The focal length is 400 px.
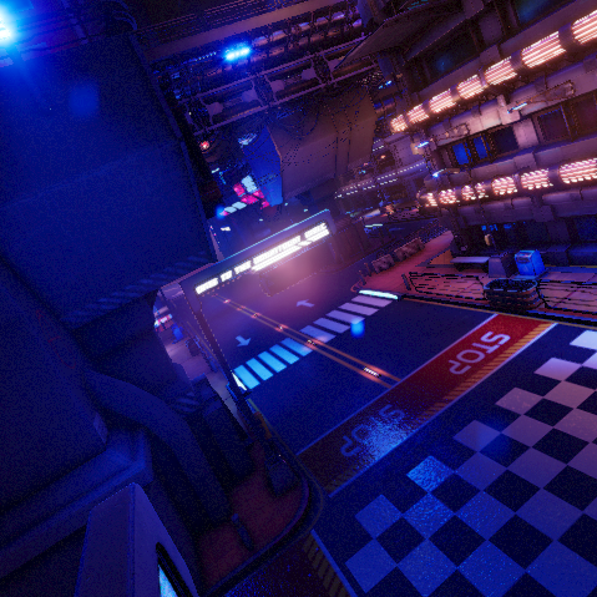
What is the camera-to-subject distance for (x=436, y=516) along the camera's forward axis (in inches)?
409

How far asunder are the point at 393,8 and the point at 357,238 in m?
20.8

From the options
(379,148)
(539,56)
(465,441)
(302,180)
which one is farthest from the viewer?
(379,148)

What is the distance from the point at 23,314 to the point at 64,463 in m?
3.67

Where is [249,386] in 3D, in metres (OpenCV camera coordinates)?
(-2.62, 4.56, 21.46)

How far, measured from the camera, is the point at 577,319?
14814mm

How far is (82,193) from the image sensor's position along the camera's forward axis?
29.9ft

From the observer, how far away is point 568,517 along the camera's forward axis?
9.12m

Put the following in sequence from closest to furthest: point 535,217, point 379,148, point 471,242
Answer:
point 535,217, point 471,242, point 379,148

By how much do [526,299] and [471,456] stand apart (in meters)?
7.86

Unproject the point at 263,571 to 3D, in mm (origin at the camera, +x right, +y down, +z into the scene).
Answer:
(-942, 6972, 10983)

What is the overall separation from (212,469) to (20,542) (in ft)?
20.0

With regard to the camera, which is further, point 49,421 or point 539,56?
point 539,56

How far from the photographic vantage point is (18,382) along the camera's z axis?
9056mm

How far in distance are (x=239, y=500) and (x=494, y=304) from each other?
13.1 meters

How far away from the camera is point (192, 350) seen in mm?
29697

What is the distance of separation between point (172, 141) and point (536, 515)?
11.9 m

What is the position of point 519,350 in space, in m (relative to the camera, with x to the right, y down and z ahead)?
(7.82, 1.78, 14.87)

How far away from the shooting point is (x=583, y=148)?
50.8ft

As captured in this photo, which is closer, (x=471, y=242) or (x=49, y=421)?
(x=49, y=421)

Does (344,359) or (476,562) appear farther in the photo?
(344,359)

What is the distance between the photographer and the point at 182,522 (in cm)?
1215

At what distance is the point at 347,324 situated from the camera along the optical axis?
23697 millimetres
